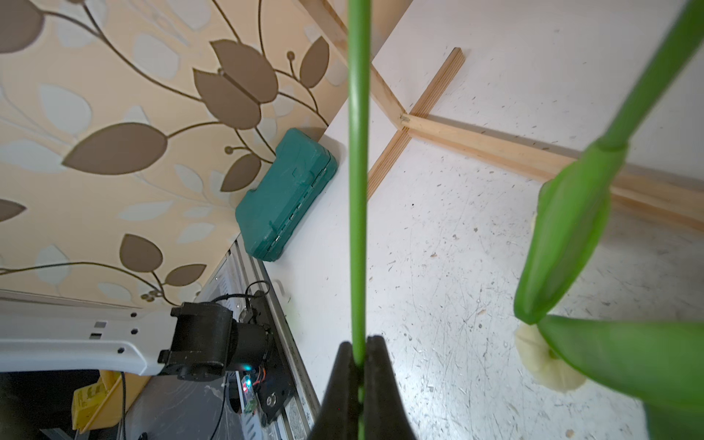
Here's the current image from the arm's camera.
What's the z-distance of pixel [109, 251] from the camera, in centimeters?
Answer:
51.7 centimeters
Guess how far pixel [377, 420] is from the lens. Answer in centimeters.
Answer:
6.3 centimeters
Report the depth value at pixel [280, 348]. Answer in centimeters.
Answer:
38.8 centimeters
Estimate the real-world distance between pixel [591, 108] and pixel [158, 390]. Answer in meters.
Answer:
0.935 meters
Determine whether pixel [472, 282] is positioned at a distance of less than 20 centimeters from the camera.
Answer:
no
